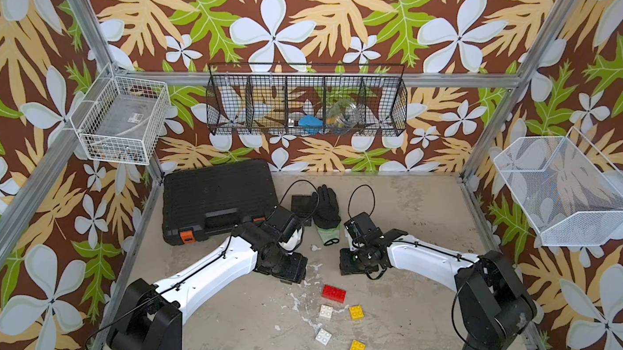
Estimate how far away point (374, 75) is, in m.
0.938
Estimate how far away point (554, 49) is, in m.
0.859
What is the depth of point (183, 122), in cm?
108.8
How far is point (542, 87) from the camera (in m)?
0.895
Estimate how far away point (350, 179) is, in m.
1.239
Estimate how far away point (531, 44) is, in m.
0.886
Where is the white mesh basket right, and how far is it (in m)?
(569, 195), 0.793 m
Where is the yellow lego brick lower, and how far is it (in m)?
(358, 349), 0.820 m
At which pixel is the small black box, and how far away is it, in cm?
(299, 206), 106.1 cm
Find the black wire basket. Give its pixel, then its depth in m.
(256, 99), 0.988 m
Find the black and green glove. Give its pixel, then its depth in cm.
(324, 198), 113.2 cm
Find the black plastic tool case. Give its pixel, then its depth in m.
(199, 203), 1.071 m
